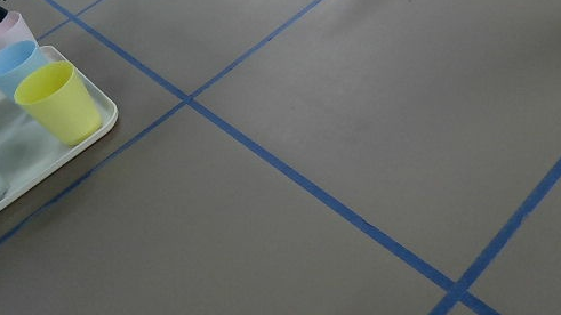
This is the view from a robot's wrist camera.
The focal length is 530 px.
Tell me how wide the cup at 53,95 is.
6.7 centimetres or so.

Need to know how long the cup at 53,95 is before moving on.
Roughly 9.9 centimetres at its longest.

